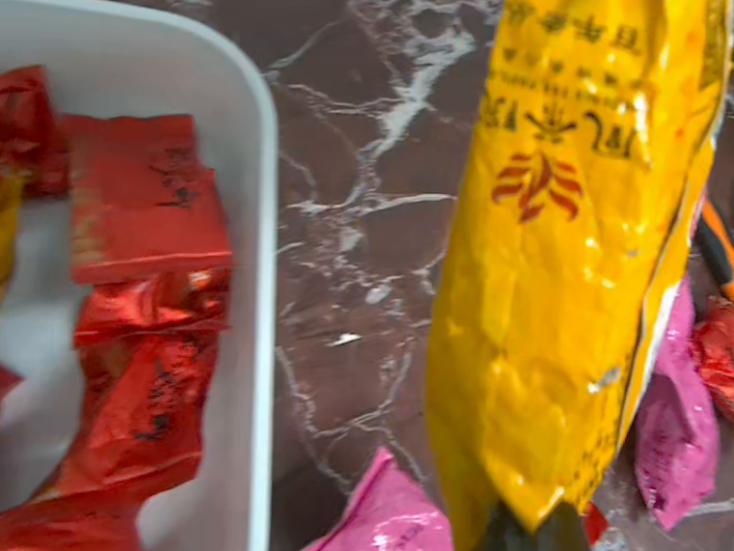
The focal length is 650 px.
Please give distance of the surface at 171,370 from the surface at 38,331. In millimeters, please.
62 mm.

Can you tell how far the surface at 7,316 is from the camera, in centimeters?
31.9 cm.

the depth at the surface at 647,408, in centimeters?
35.8 cm.

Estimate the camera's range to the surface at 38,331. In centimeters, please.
32.0 cm.

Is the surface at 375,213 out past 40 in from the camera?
No.

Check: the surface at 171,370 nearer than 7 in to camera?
No.

